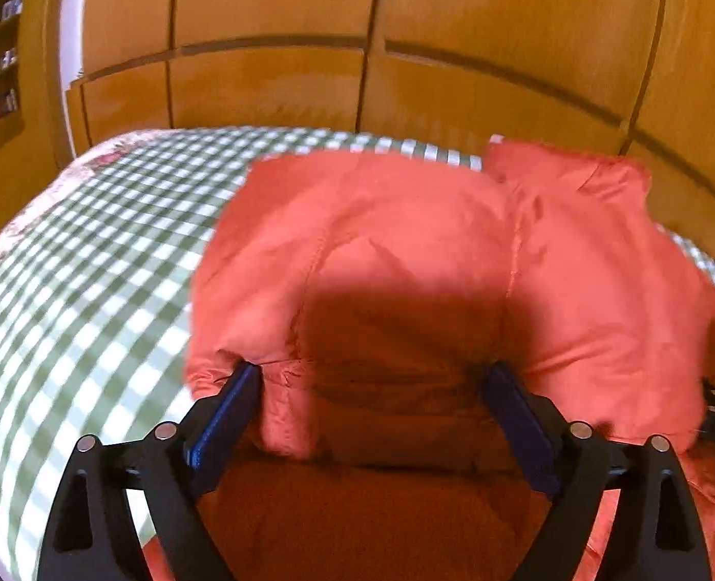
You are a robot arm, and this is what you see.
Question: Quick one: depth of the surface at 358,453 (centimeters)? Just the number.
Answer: 10.8

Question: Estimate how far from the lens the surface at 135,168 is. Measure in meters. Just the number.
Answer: 0.311

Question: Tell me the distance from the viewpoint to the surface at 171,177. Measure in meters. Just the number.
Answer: 0.293

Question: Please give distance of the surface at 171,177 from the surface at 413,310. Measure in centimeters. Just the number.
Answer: 32.1

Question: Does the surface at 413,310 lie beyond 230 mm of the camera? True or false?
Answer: false

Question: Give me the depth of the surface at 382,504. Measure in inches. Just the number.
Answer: 3.7

